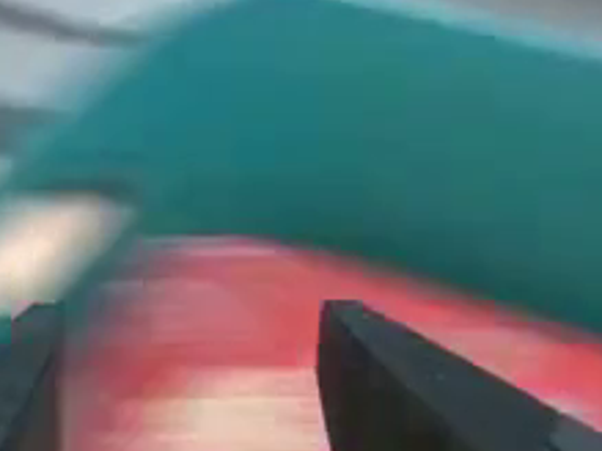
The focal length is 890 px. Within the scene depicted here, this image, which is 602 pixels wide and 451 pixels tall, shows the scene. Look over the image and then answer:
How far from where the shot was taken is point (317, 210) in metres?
0.282

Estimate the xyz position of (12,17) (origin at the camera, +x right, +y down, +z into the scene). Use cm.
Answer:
(-63.9, -46.2, 188.8)

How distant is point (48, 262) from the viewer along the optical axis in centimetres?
23.1

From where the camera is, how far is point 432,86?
0.813ft

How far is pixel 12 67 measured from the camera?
1748mm

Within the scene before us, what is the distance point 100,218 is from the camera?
245 mm

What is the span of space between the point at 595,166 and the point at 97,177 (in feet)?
0.415

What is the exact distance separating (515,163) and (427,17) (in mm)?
45

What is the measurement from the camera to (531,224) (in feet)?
0.847

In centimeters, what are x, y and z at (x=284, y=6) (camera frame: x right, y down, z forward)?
(-0.5, -6.0, 24.8)

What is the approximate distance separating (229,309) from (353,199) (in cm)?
7.1

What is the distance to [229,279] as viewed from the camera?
225 millimetres

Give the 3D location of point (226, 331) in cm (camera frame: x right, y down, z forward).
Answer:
(-1.8, 2.5, 21.4)

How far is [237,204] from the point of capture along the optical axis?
281 millimetres

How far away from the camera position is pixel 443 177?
0.855 feet
